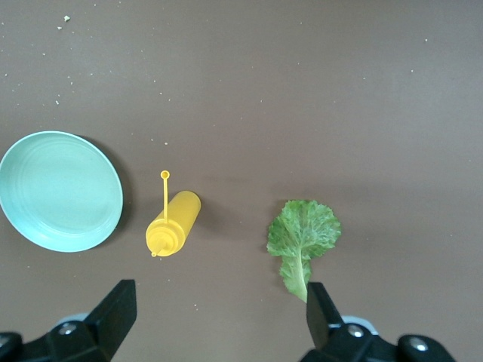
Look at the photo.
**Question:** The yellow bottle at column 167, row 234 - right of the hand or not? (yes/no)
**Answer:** No.

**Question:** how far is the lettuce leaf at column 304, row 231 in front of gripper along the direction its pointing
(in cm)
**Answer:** 30.7 cm.

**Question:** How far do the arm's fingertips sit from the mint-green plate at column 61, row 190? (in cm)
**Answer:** 43.2 cm.

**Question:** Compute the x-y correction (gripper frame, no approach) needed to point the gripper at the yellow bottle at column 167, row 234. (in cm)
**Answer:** 7.6 cm to the left, 2.1 cm down.

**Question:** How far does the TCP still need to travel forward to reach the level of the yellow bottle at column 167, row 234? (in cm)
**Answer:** 17.4 cm.

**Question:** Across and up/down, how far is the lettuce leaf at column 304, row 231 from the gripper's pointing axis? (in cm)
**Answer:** 11.3 cm to the right, 5.7 cm down.

